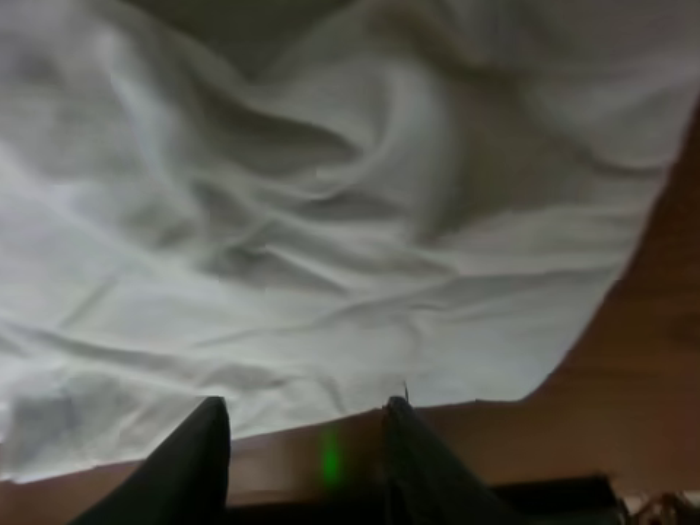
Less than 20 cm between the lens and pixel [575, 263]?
Yes.

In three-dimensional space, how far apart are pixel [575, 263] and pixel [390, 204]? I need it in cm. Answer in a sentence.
The 3D distance between pixel [575, 263] and pixel [390, 204] comes to 6.0 cm.

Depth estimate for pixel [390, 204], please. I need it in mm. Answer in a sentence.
The distance between the lens and pixel [390, 204] is 102 mm.

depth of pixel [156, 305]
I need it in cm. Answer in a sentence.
Pixel [156, 305] is at a depth of 11.8 cm.

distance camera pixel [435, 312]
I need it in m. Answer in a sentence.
The estimated depth of pixel [435, 312] from the camera is 0.133 m.

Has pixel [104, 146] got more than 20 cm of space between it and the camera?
No.

